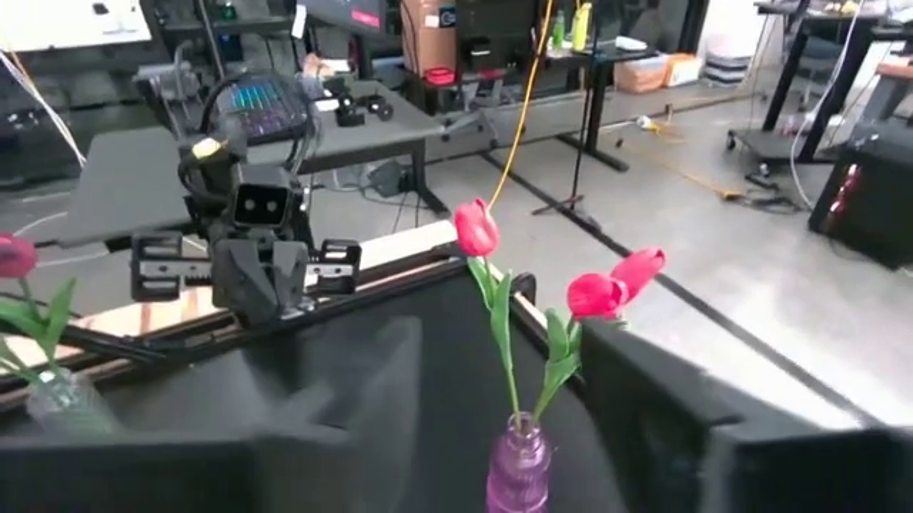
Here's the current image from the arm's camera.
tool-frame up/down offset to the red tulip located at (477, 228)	Down 6 cm.
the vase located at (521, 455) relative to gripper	Right 4 cm, down 28 cm, forward 25 cm.
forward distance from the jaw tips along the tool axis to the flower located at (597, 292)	18 cm.
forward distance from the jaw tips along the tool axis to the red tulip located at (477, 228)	28 cm.
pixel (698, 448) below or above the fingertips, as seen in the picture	Below.
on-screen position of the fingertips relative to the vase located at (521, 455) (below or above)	Above.
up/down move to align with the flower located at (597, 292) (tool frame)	Down 7 cm.
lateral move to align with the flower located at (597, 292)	Right 7 cm.
